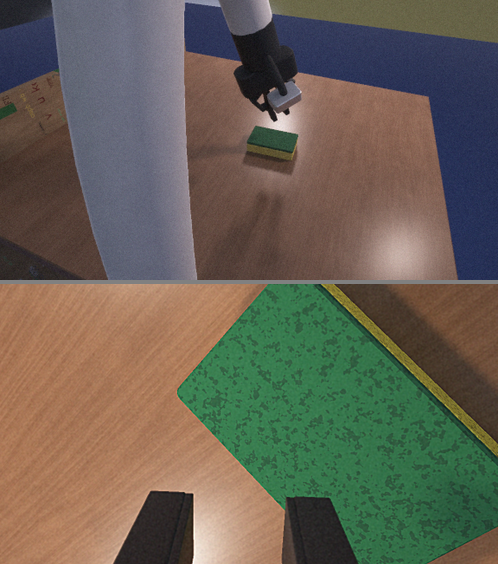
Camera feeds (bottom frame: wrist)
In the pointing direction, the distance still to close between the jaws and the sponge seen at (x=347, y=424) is 5 centimeters.
